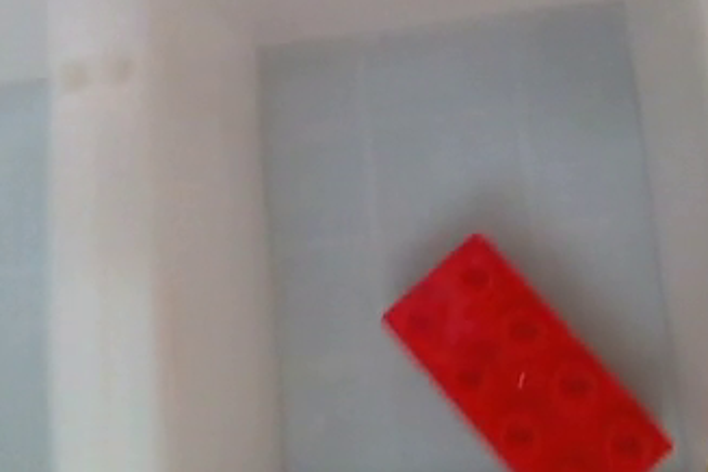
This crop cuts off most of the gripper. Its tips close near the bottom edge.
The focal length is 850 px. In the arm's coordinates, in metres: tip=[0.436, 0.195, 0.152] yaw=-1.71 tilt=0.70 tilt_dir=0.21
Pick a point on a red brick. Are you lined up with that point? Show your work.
Red brick: at (527, 382)
Spot straight below the gripper: (463, 379)
Offset right in the image ~ 0.014 m
Offset up in the image ~ 0.000 m
Image right, in the arm's axes = (cos(yaw), sin(yaw)) = (cos(-1.71), sin(-1.71)) = (-0.139, -0.990)
Image up, in the arm's axes = (-sin(yaw), cos(yaw)) = (0.990, -0.139)
Move = offset right * image right + offset up * image up = 0.014 * (-0.139, -0.990) + 0.000 * (0.990, -0.139) = (-0.002, -0.014) m
New position = tip + move = (0.436, 0.195) + (-0.002, -0.014) = (0.434, 0.181) m
Length of the move = sqrt((-0.002)**2 + (-0.014)**2) = 0.014 m
Lined up (within 0.02 m)? 0.014 < 0.02, so yes
